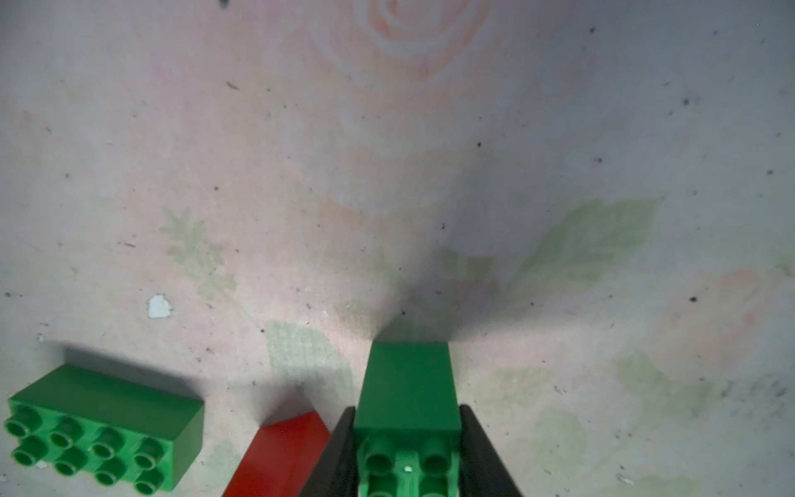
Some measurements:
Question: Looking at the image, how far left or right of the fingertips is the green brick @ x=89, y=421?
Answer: 5.0 in to the left

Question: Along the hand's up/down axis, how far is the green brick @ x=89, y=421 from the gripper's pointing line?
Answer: 0.7 in down

